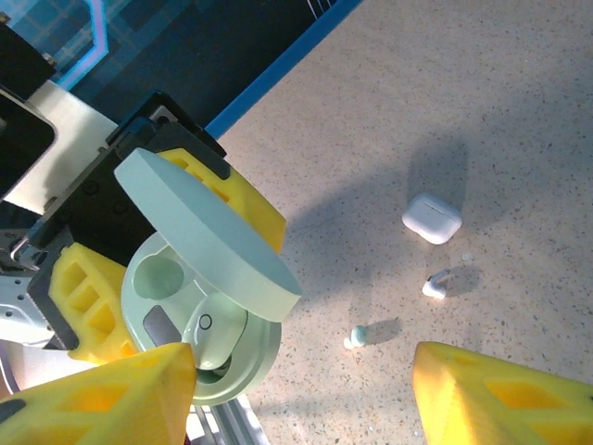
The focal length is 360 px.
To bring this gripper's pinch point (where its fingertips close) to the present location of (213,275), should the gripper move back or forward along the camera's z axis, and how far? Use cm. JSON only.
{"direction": "back", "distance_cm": 2.2}

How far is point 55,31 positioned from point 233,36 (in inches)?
10.61

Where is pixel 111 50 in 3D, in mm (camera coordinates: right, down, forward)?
(-286, -270, 552)

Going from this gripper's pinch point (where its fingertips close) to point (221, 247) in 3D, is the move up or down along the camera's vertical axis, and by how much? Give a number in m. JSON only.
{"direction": "up", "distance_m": 0.031}

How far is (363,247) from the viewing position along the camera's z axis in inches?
16.88

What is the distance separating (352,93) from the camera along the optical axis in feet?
1.82

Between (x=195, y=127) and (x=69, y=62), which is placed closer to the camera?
(x=195, y=127)

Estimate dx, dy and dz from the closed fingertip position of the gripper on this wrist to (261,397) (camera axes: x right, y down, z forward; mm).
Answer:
(-42, 156, 309)

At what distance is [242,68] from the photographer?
2.232ft

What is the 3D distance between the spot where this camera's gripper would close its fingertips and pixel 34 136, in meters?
0.12

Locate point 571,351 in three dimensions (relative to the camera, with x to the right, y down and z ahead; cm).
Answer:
(22.8, 10.5, 29.9)

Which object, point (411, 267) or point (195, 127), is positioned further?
point (411, 267)

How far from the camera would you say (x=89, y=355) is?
0.12 meters

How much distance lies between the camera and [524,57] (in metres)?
0.45

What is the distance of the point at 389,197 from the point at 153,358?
39.6 centimetres

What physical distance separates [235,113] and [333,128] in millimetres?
230

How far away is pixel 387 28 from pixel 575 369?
0.54m

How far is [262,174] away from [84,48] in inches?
12.66

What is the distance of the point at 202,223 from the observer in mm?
72

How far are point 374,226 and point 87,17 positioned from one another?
50.1 centimetres

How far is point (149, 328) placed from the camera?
0.11 m

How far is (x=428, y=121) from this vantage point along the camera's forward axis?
468mm

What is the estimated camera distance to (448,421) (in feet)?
0.24

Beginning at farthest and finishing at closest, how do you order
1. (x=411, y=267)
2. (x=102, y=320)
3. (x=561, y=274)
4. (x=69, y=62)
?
(x=69, y=62), (x=411, y=267), (x=561, y=274), (x=102, y=320)

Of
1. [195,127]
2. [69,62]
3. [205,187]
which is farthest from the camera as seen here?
[69,62]

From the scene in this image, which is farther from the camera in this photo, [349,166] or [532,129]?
[349,166]

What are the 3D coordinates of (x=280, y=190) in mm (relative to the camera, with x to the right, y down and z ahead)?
(-26, -52, 532)
